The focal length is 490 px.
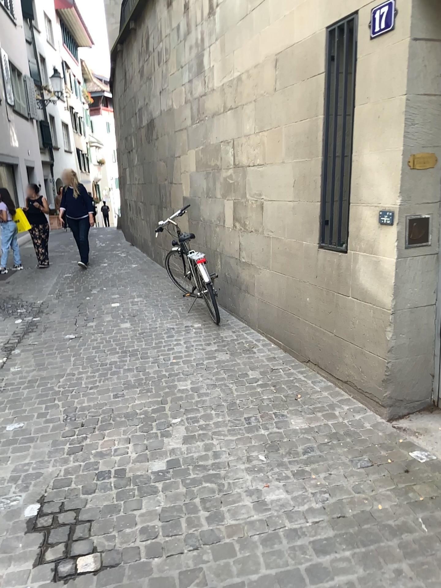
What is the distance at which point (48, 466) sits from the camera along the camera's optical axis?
270 cm

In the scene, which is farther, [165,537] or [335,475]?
[335,475]

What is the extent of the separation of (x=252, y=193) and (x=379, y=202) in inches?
68.7

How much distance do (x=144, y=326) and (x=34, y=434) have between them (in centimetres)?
201

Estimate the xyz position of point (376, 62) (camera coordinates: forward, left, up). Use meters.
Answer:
(2.69, -0.87, 1.24)

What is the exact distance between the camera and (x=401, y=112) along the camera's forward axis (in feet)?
8.59

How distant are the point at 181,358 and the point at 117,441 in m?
1.25

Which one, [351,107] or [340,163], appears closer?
[351,107]

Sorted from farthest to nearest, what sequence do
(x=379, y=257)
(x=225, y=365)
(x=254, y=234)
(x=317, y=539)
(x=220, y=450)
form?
(x=254, y=234)
(x=225, y=365)
(x=379, y=257)
(x=220, y=450)
(x=317, y=539)

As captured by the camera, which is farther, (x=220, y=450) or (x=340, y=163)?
(x=340, y=163)

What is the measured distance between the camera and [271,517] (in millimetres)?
2158

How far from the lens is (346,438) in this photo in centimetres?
272

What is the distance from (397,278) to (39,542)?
7.37 feet

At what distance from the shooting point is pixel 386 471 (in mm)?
2420

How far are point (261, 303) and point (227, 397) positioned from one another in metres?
1.30

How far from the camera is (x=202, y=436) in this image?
2861 millimetres

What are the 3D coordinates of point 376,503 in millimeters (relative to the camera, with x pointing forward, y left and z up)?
(2191, -705, -967)

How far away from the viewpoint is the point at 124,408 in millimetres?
3281

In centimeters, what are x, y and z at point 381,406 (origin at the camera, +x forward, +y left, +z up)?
(296, -98, -72)

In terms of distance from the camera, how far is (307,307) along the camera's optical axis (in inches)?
145

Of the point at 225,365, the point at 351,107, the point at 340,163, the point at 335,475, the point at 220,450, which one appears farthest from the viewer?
the point at 225,365

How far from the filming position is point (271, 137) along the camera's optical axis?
12.9 feet

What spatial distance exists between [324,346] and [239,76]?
104 inches
